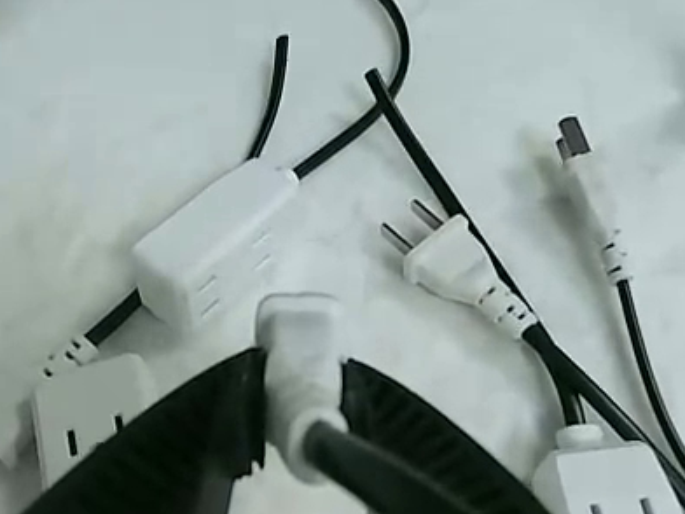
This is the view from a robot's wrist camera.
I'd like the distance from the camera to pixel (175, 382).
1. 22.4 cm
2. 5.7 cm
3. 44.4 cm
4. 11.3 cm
1. 22.4 cm
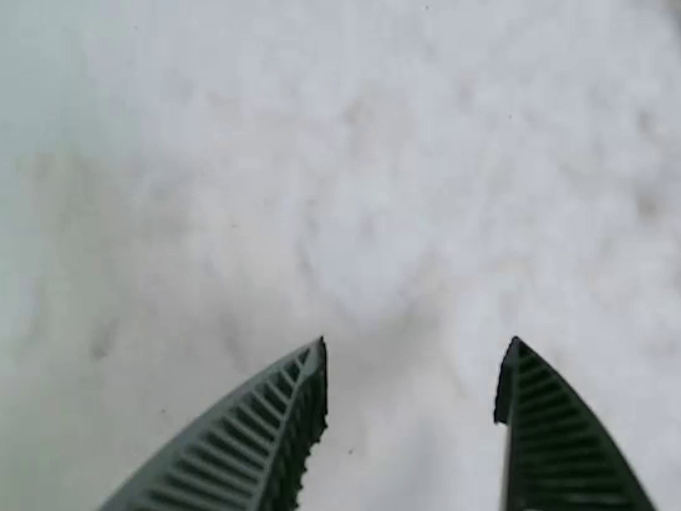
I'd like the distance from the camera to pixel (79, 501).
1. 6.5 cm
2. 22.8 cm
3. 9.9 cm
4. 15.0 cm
4. 15.0 cm
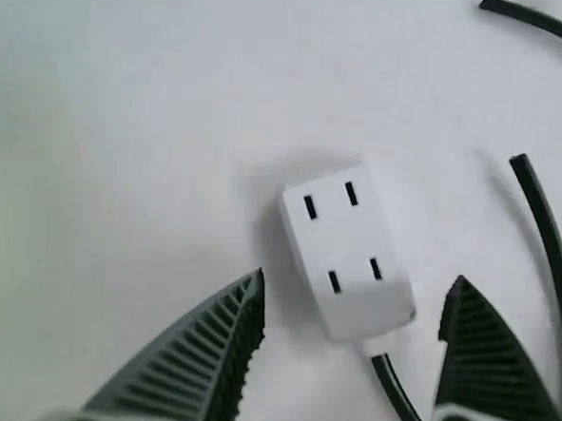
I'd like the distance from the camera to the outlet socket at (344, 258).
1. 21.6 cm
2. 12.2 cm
2. 12.2 cm
